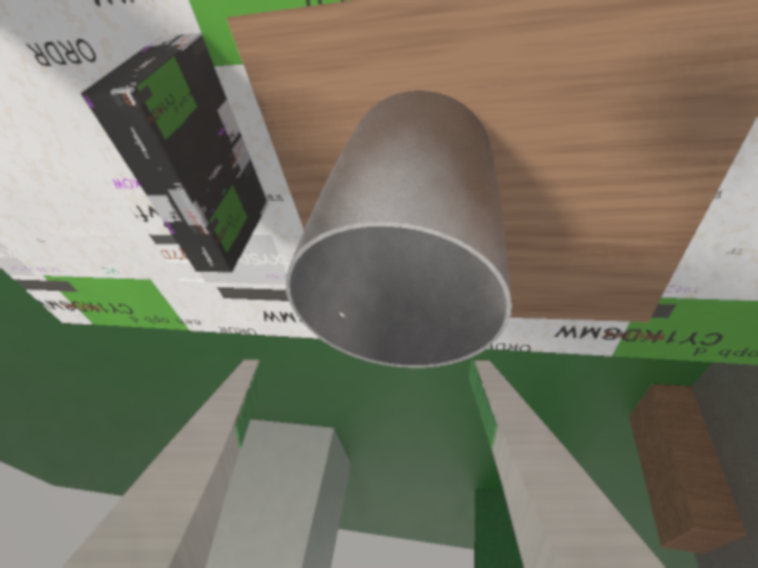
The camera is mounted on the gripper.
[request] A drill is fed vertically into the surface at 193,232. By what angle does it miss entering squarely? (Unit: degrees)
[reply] 0
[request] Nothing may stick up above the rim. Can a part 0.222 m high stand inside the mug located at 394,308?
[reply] no
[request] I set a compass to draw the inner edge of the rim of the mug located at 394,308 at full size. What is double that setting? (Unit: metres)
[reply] 0.091
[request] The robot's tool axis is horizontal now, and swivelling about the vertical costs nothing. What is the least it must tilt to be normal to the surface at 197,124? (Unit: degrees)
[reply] 0
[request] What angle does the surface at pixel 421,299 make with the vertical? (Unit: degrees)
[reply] 2
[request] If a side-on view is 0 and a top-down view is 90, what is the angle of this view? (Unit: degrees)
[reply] 41
